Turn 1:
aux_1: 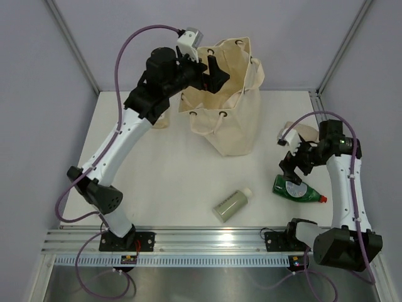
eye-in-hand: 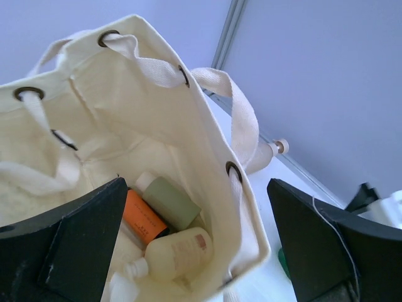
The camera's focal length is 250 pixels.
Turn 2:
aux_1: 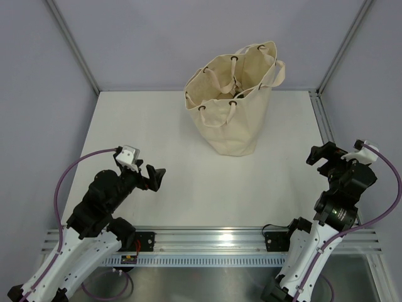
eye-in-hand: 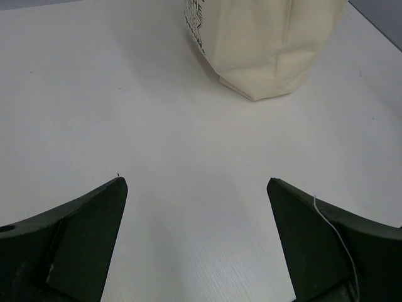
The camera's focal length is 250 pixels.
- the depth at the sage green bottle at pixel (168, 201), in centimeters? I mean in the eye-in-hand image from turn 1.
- Approximately 53.9 cm
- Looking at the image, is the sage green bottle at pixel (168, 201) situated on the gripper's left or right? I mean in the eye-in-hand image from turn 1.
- Left
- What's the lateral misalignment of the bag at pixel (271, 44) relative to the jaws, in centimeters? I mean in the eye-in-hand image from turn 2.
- Right: 10.4 cm
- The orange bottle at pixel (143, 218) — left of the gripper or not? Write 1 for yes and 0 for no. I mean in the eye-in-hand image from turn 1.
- 1
